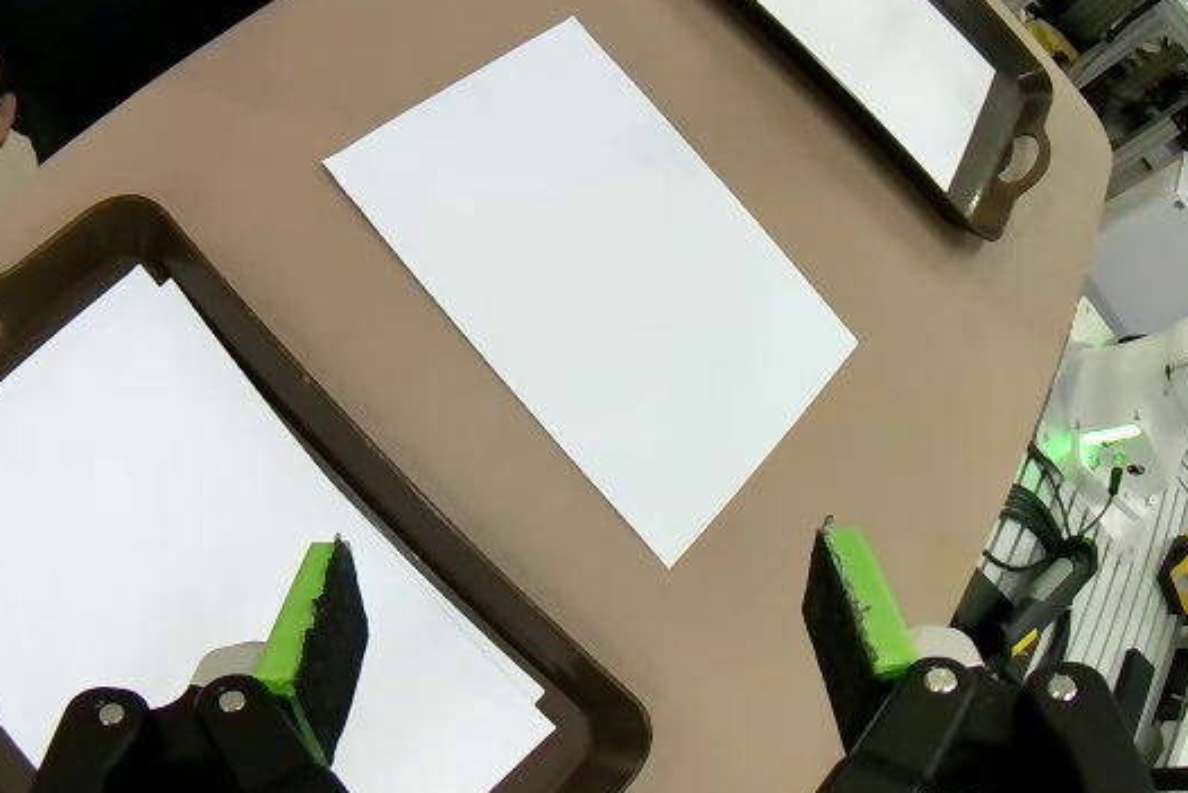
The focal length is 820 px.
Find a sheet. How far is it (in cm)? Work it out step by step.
Position in the image: (543, 199)
Edges: (444, 90), (764, 455)
Size in the image = √((764 - 444)² + (455 - 90)²) = 485 px
Physical size ≈ 29.4 cm
Distance from the camera = focal length × physical size / size in the image = 820 × 29.4 / 485 = 49.7 cm
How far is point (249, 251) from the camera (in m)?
0.408
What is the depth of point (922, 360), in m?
0.550
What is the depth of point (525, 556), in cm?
40.6
